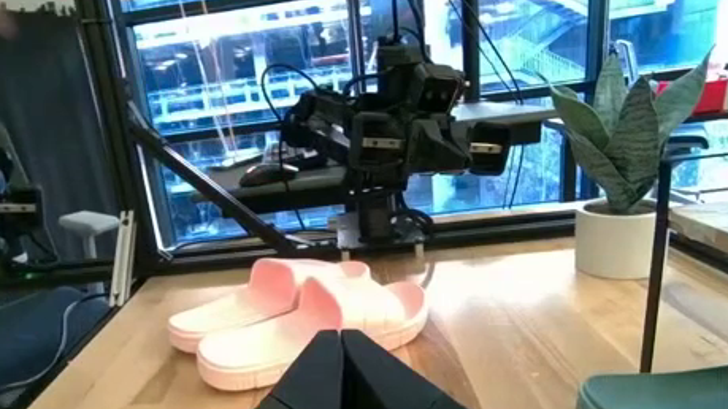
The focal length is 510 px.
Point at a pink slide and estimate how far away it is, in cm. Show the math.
Pixel: (265, 298)
Edge pixels: (168, 330), (329, 263)
Apparent span = √((329 - 168)² + (330 - 263)²) = 174 px
Actual span ≈ 20.1 cm
Depth = focal length · actual span / apparent span = 510 · 20.1 / 174 = 58.9 cm
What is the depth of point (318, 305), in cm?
50.8
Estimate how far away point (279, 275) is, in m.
0.580
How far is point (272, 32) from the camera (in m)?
3.235
